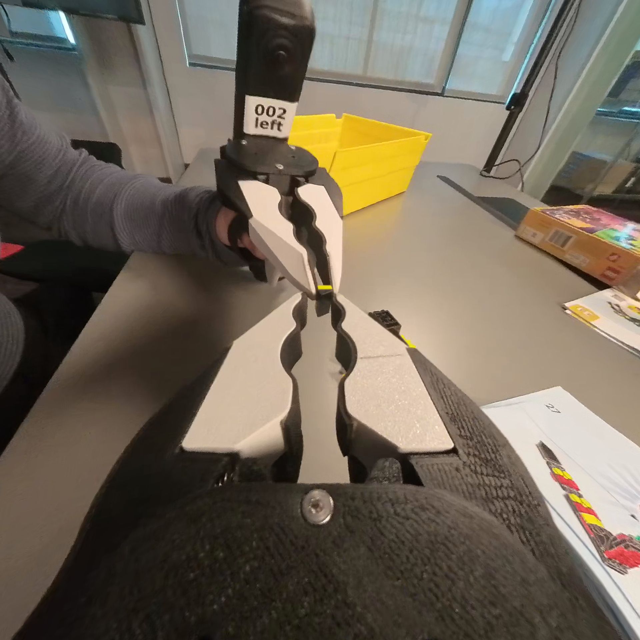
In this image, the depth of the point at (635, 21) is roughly 2.11m.
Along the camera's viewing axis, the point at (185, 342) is 0.23m out.
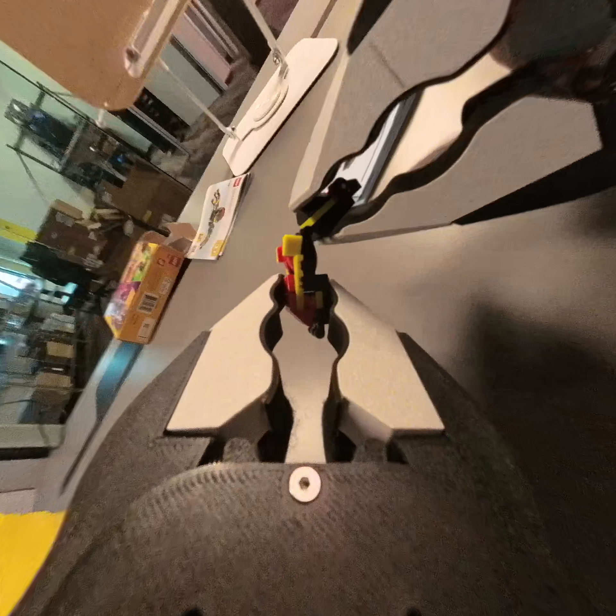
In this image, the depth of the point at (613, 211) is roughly 0.12m.
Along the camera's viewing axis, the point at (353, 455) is 0.16m out.
